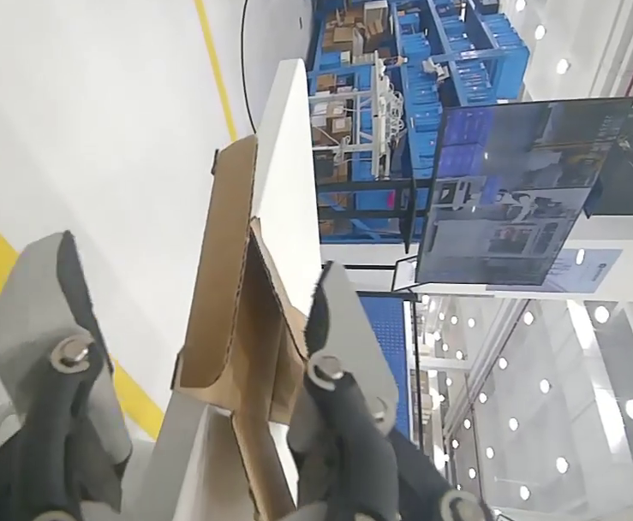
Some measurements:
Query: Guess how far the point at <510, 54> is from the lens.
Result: 4.074 m
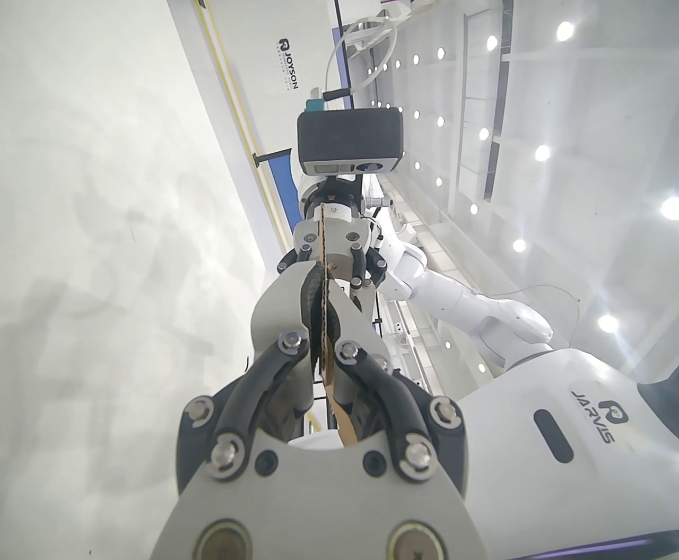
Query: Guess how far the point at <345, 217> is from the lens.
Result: 0.238 m
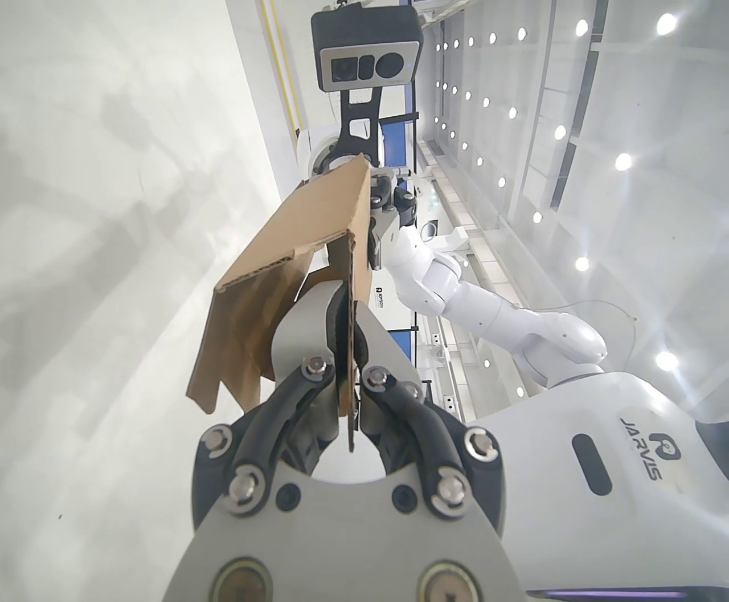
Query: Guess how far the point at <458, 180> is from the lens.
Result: 6.602 m
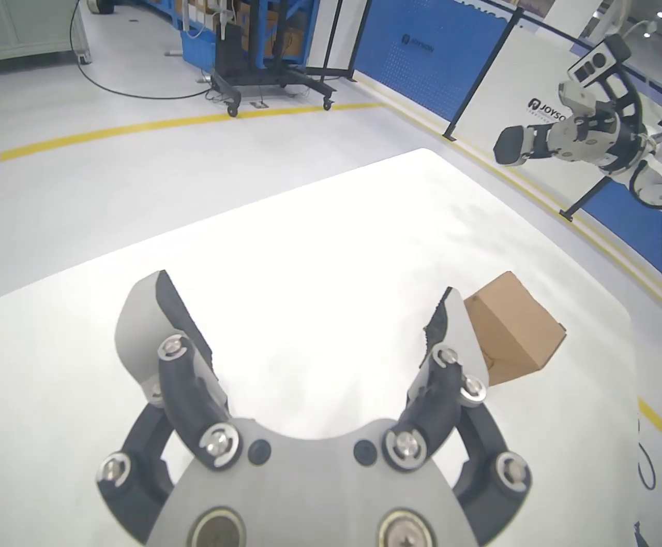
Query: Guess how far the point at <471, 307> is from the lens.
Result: 0.229 m
